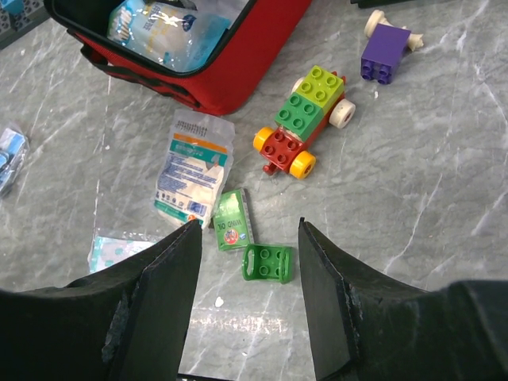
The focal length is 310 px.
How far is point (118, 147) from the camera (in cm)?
39.6
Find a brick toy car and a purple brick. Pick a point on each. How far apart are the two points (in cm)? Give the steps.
Brick toy car: pixel (316, 102), depth ≈ 27.8 cm
Purple brick: pixel (383, 51), depth ≈ 28.5 cm
Offset across the image ≈ 8.1 cm
Depth offset = 28.5 − 27.8 = 0.7 cm
Distance = √(offset across the image² + depth offset²) = √(8.1² + 0.7²) = 8.1 cm
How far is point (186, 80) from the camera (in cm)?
28.1
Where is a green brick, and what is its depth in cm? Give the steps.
Location: (298, 115)
Opposite edges: (283, 105), (315, 127)
Span in pixels = √((315 − 283)² + (127 − 105)²) = 39 px
Physical span ≈ 3.5 cm
Distance = focal length × physical span ÷ span in pixels = 310 × 3.5 ÷ 39 = 27.8 cm
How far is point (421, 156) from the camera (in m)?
0.289
